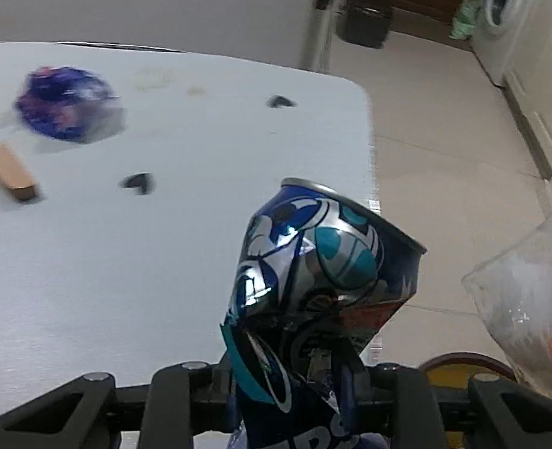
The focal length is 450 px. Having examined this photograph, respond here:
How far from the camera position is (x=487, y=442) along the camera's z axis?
0.072 metres

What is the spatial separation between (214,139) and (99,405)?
37.6 centimetres

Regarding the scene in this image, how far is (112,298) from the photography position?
12.00 inches

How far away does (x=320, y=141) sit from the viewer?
452mm

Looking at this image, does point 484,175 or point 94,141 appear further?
point 484,175

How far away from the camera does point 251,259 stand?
116 millimetres

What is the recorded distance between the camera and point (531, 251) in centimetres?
18.1

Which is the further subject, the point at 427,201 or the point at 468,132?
the point at 468,132

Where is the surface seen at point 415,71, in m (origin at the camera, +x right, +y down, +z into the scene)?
(0.744, -0.830, 2.239)

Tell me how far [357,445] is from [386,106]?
1980 mm

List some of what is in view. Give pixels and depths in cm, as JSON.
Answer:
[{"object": "crushed Pepsi can", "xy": [325, 279], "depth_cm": 11.0}, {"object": "table", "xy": [66, 321], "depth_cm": 28.7}]

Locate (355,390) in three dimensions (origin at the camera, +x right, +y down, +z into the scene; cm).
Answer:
(1.9, 3.9, 10.0)

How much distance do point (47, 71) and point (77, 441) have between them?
1.531ft

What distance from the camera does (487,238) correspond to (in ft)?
4.772

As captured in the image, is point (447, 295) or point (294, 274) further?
point (447, 295)

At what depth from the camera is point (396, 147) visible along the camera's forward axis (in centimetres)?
173.8

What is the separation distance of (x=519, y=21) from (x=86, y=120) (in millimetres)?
2372

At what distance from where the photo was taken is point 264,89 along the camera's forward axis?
50.6cm
